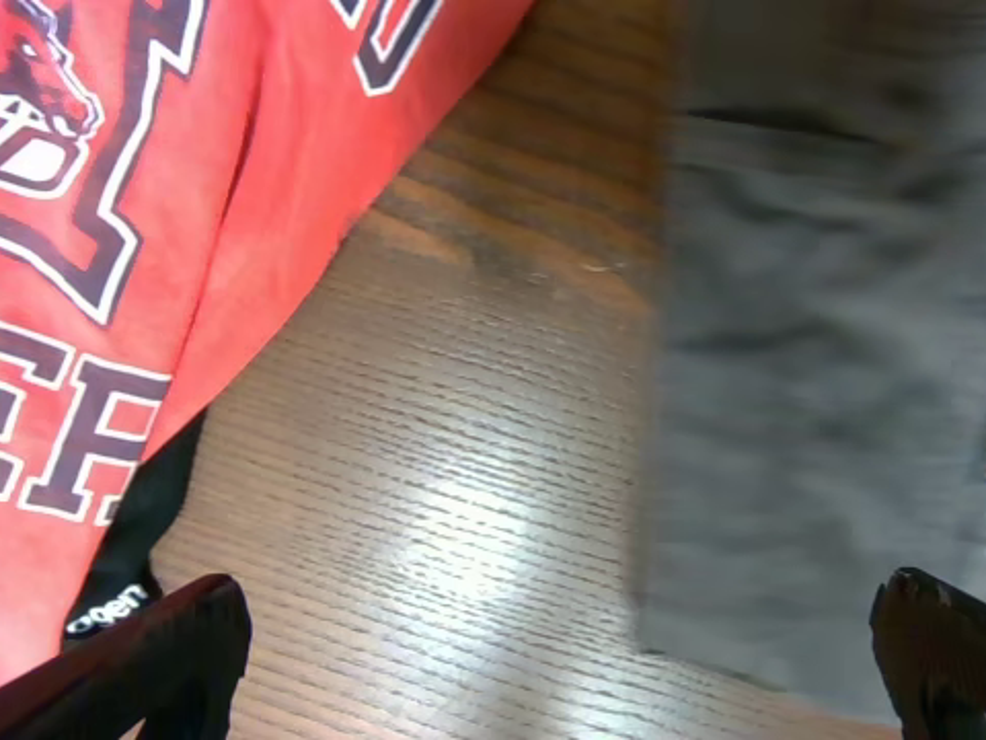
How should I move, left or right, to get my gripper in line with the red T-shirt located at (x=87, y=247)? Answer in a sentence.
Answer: The lateral correction needed for the red T-shirt located at (x=87, y=247) is to the left.
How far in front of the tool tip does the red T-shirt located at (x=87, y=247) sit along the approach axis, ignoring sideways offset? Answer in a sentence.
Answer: Moving straight along its axis, the tool tip reaches the level of the red T-shirt located at (x=87, y=247) after 11.3 cm.
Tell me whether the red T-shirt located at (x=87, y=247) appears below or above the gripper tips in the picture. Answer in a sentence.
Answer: The red T-shirt located at (x=87, y=247) appears above the gripper tips in the picture.
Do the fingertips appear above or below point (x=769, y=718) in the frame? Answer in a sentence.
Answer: In the frame, the fingertips are above point (x=769, y=718).
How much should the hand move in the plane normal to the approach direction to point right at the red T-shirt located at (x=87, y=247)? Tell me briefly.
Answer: Move 13.4 cm to the left and 2.1 cm up.
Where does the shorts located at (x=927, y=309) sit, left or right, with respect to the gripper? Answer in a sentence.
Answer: To line up with the shorts located at (x=927, y=309), the gripper must shift right.
